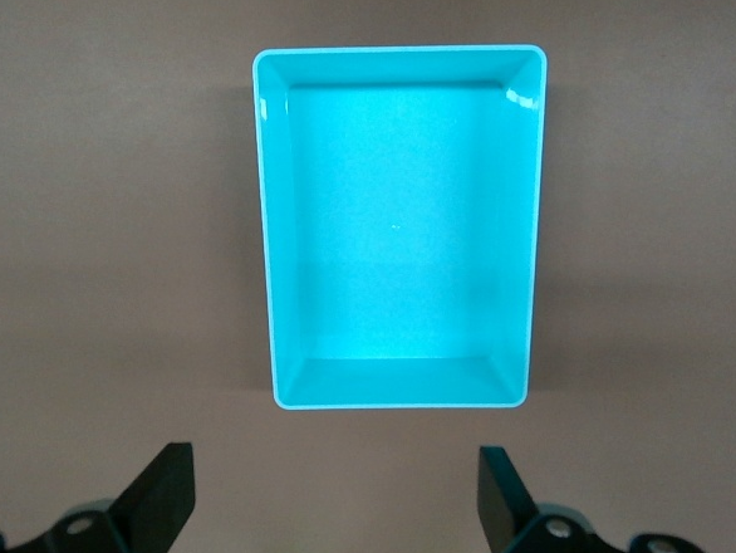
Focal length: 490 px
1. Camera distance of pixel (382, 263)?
Approximately 48.7 centimeters.
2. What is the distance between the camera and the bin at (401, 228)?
Approximately 48.0 centimeters.
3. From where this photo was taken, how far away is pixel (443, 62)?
Approximately 38.8 centimeters.
